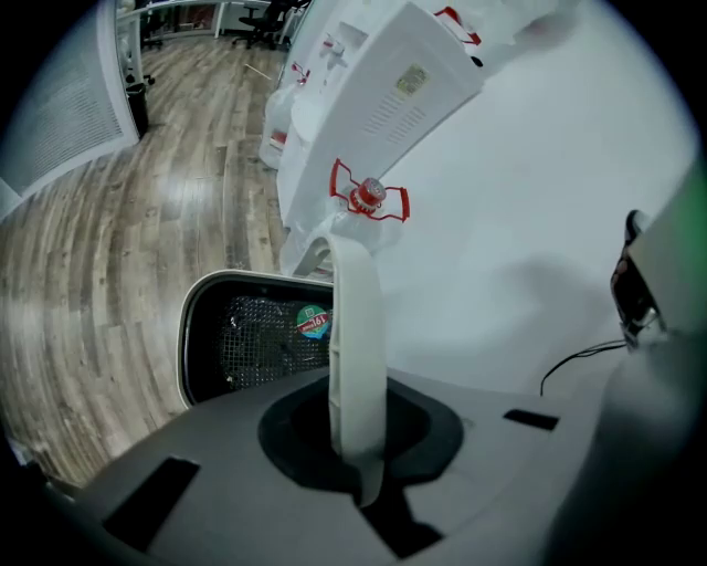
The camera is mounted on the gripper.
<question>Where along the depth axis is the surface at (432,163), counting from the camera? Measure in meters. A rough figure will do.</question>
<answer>0.38 meters.</answer>
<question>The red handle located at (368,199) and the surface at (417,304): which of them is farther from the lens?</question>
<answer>The surface at (417,304).</answer>
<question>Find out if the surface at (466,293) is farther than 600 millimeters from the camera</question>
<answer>No.</answer>
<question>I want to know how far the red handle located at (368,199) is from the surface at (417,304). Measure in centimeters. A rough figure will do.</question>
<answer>36 centimeters.</answer>
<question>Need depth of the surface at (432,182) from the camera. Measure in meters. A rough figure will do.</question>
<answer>0.40 meters.</answer>
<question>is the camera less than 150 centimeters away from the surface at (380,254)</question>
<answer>Yes.</answer>
